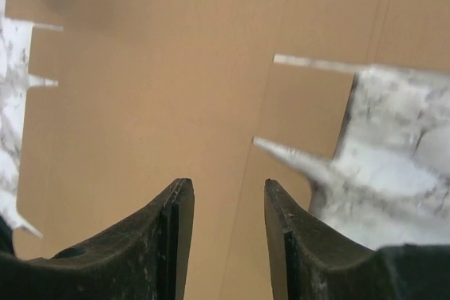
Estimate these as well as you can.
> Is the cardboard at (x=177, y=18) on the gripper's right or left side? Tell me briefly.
The cardboard at (x=177, y=18)? left.
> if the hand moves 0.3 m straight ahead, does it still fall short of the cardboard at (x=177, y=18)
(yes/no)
No
